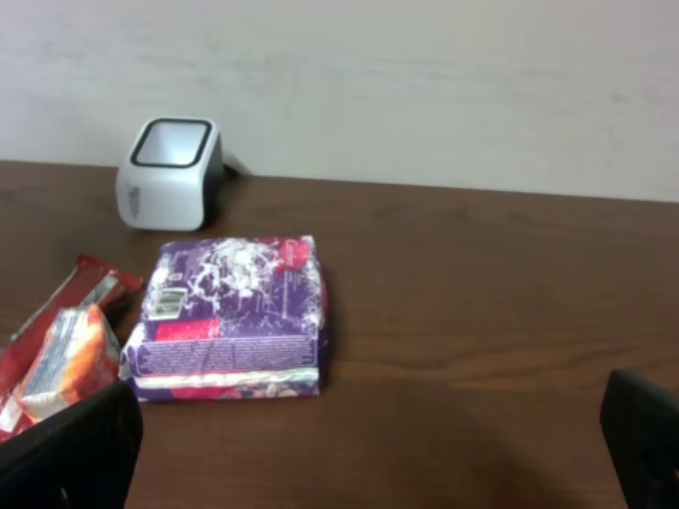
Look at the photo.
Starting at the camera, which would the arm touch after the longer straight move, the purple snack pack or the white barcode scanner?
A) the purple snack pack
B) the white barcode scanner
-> B)
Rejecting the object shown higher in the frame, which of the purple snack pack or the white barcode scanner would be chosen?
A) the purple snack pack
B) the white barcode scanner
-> A)
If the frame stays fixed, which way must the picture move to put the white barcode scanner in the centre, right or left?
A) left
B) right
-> B)
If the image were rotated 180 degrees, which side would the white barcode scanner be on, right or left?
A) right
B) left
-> A)
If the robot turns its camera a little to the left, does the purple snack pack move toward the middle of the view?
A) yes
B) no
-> A)
